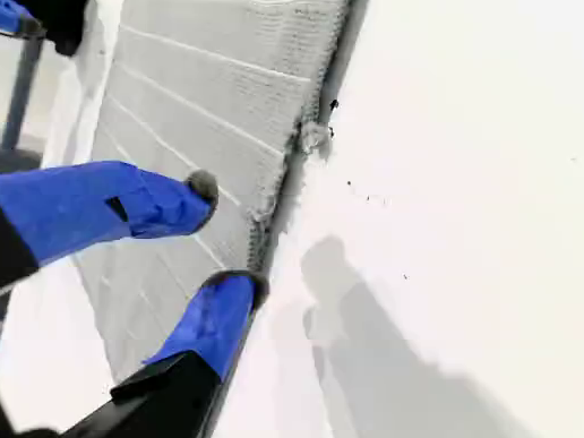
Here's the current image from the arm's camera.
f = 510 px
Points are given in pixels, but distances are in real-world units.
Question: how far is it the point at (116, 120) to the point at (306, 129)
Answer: Around 25.6 cm, point to point.

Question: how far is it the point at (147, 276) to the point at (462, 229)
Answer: Around 19.4 cm, point to point.

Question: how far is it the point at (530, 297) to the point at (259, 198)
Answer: Around 10.0 cm, point to point.

